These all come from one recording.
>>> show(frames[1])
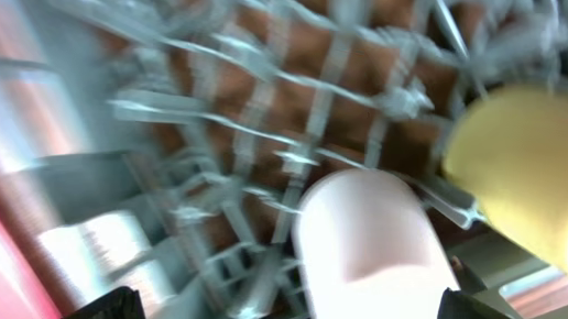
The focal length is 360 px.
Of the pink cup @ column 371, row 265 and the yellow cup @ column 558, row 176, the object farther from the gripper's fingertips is the yellow cup.
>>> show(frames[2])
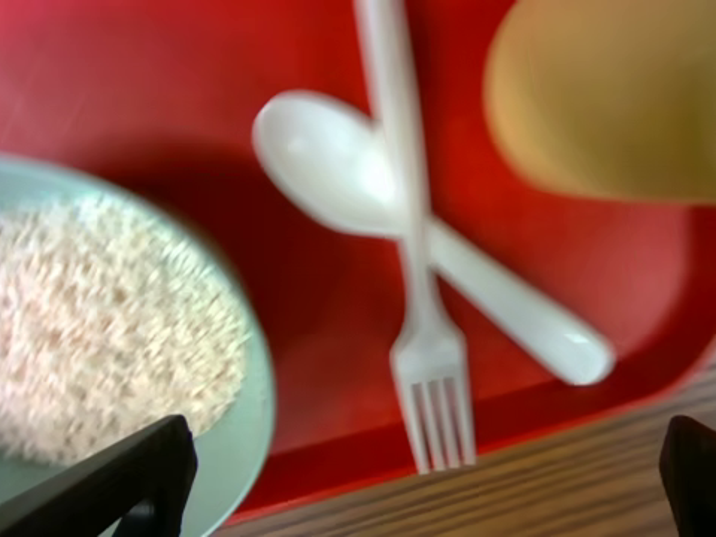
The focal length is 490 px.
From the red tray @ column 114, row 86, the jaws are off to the right as seen in the photo.
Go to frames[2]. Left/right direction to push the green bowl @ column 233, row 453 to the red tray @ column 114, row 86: left.
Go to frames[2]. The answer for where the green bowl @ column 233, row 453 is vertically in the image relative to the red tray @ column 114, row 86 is down.
